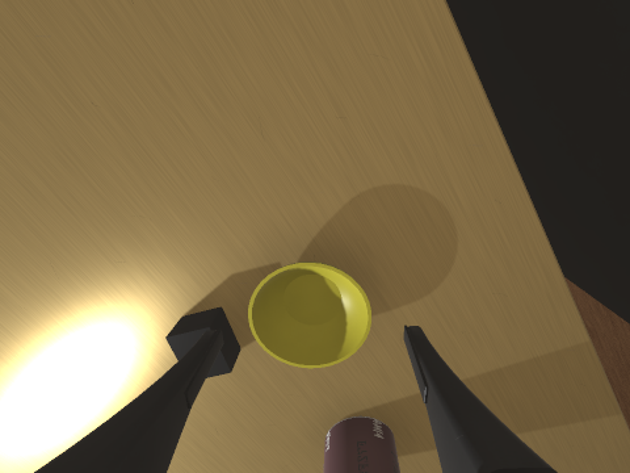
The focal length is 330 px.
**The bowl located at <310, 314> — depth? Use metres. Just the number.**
0.299

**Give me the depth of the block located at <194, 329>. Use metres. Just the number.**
0.283

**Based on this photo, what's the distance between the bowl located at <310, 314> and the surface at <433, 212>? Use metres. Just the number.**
0.139

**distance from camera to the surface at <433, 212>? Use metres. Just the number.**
0.263

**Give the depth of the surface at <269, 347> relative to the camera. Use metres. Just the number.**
0.283

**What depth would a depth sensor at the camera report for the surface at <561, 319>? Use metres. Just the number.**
0.288

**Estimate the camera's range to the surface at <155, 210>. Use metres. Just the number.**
0.280

